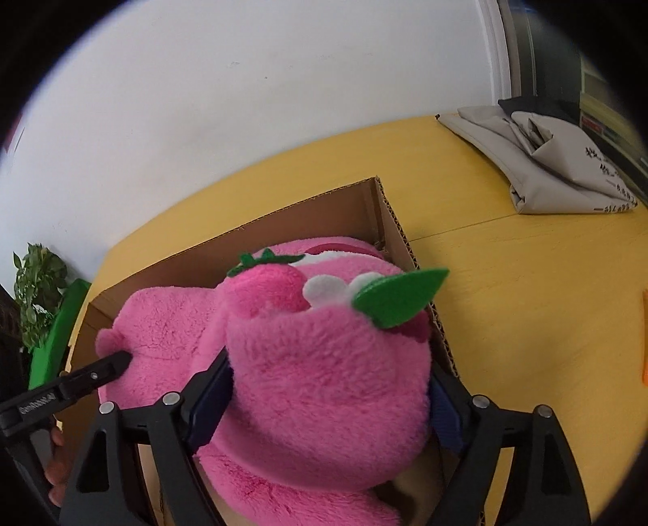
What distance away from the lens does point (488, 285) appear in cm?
19.3

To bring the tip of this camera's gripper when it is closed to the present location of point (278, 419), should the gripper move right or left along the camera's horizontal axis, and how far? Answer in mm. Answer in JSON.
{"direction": "left", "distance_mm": 18}

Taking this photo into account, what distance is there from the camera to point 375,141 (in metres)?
0.419

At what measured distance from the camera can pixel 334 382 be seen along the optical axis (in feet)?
0.257

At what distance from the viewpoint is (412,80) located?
38.6 centimetres

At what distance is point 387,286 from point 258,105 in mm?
516

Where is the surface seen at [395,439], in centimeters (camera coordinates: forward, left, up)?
(7.6, -2.6, -6.0)

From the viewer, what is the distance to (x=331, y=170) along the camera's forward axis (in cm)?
39.2

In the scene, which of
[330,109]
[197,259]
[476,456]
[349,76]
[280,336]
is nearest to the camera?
[476,456]

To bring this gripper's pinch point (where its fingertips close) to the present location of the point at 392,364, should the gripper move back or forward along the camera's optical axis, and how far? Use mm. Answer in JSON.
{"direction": "back", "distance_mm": 47}

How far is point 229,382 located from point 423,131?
0.514 m

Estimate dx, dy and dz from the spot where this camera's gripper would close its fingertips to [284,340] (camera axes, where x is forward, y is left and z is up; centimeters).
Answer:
(-5.0, 1.5, 1.6)

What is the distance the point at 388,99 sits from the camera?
16.74 inches

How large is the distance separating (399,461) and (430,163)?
378 mm

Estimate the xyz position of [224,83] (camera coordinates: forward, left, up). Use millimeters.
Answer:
(354, 205, 395)

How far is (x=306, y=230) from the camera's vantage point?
208 mm

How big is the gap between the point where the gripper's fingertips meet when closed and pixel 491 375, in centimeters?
13.3

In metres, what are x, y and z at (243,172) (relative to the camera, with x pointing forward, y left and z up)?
(0.525, 0.195, 0.251)

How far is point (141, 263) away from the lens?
0.441 m

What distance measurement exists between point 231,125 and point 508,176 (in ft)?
1.711

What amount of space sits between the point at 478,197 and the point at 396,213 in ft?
0.367

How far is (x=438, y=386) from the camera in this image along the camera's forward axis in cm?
8.0

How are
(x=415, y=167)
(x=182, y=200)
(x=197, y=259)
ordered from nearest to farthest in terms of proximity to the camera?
(x=197, y=259)
(x=415, y=167)
(x=182, y=200)

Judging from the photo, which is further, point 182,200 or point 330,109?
point 182,200

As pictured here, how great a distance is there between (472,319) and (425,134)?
15.08 inches

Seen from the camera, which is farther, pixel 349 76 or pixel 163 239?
pixel 163 239

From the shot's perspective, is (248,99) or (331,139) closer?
(248,99)
